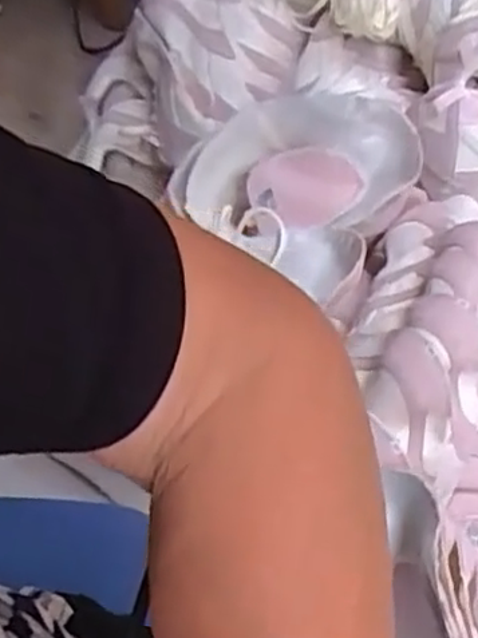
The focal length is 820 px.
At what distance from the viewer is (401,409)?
1.936ft

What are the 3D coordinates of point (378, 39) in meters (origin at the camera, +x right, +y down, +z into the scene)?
(0.186, -0.356, 1.141)

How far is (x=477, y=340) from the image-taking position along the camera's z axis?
0.609 m

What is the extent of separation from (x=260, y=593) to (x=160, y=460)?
0.051m

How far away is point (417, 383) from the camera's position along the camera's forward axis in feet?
1.922

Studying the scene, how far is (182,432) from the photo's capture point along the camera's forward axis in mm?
229

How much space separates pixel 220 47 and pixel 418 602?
2.378ft

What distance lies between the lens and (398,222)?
784 millimetres

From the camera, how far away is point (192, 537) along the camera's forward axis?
0.713ft

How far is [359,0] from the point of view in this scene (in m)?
1.079

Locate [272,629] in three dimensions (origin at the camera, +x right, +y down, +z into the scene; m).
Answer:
(0.008, 0.078, 0.198)

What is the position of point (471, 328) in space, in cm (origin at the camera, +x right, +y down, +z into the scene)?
(17.4, 0.7, 60.7)

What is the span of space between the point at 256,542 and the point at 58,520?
15.95 inches

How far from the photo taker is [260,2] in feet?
3.514

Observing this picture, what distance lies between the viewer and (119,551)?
0.589m

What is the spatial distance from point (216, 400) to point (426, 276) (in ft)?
1.566
